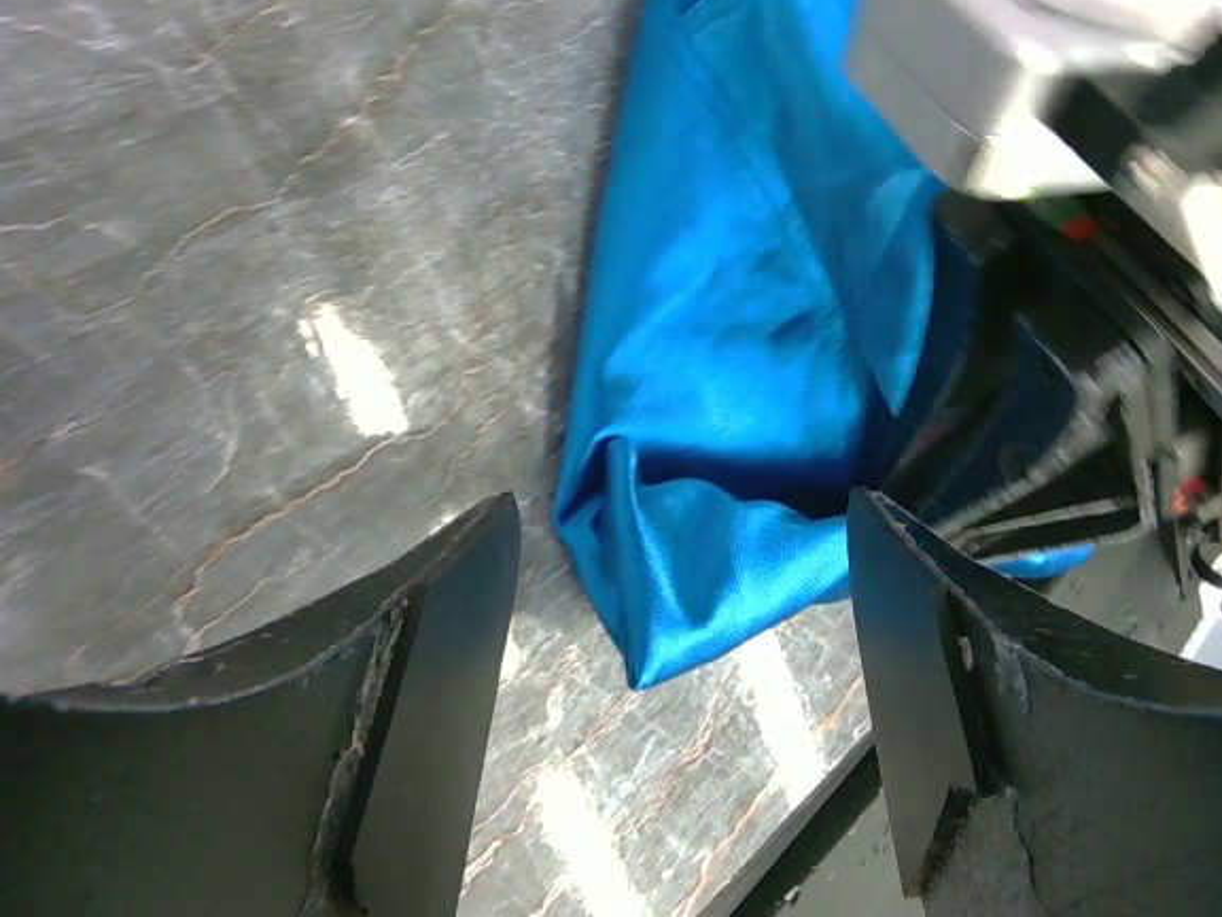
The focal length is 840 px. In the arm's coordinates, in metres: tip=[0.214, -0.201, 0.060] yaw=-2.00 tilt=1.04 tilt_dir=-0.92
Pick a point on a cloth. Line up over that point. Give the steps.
Cloth: pixel (760, 274)
Spot straight below the gripper: (550, 491)
Offset right in the picture ~ 0.053 m
Offset up in the picture ~ 0.052 m
Picture right, in the arm's axes = (cos(yaw), sin(yaw)) = (cos(-2.00), sin(-2.00)) = (-0.416, -0.909)
Picture up, in the arm's axes = (-sin(yaw), cos(yaw)) = (0.909, -0.416)
Move = offset right * picture right + offset up * picture up = 0.053 * (-0.416, -0.909) + 0.052 * (0.909, -0.416) = (0.025, -0.070) m
New position = tip + move = (0.214, -0.201) + (0.025, -0.070) = (0.239, -0.271) m
Distance to move = sqrt(0.025**2 + (-0.070)**2) = 0.074 m
Lined up already (within 0.02 m)? 0.074 >= 0.02, so no
